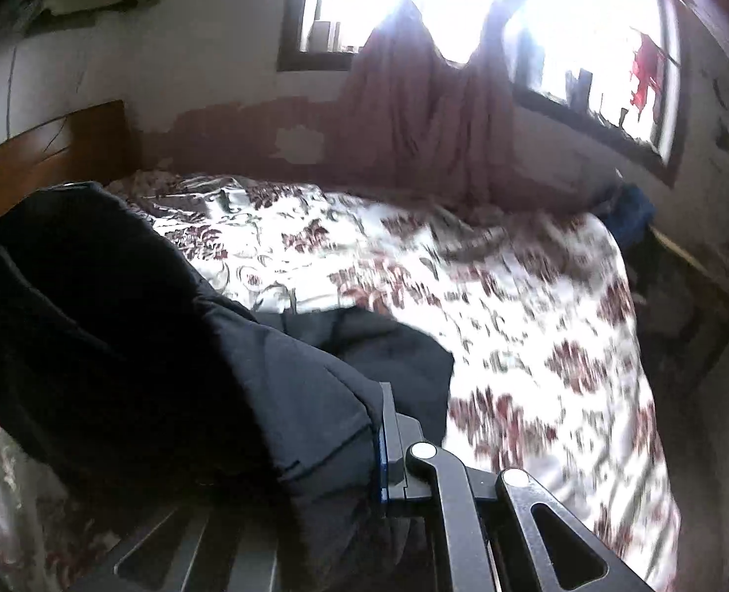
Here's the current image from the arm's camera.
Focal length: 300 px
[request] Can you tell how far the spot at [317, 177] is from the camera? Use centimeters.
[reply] Relative to the camera, the spot at [317, 177] sits at a depth of 114.2 centimetres.
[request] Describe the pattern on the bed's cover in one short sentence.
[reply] It has dark reddish floral shapes on a white background.
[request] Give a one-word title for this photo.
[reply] Bedroom
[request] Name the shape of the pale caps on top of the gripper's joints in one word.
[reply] Round
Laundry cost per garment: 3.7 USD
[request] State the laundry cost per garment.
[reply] 3.7 USD
